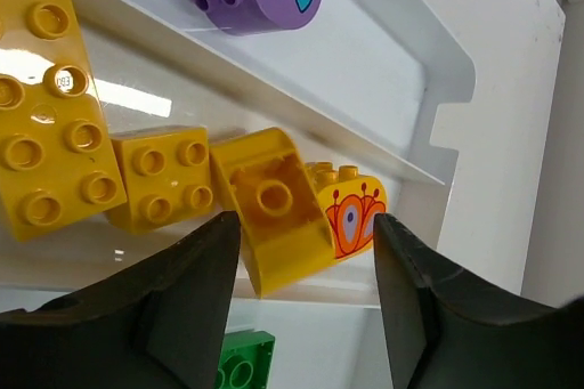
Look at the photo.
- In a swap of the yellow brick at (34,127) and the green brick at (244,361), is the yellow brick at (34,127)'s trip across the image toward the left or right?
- Right.
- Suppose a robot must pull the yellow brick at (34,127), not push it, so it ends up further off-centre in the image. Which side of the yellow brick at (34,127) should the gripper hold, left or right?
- Left.
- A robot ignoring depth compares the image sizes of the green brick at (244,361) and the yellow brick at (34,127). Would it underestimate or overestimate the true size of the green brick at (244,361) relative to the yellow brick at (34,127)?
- Underestimate.
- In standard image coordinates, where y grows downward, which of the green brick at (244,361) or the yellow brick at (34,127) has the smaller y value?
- The yellow brick.
